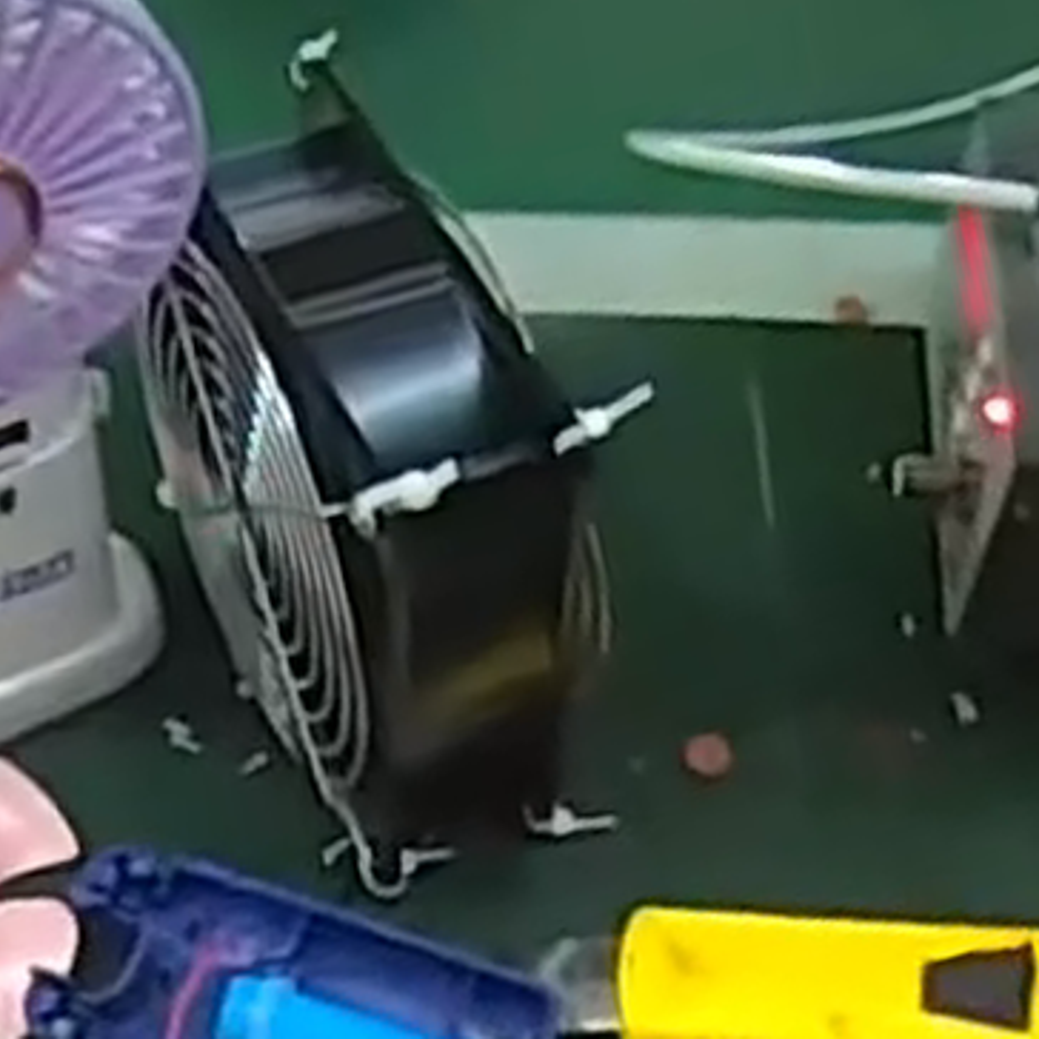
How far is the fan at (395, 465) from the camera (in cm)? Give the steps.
Endpoints: (287, 67), (609, 830)
Real size ≈ 16.4 cm
Size in pixels = sqrt((609 - 287)^2 + (830 - 67)^2) = 828 px
Focal length ≈ 2160 px
Distance = focal length * real size / size in pixels = 2160 * 16.4 / 828 = 42.8 cm
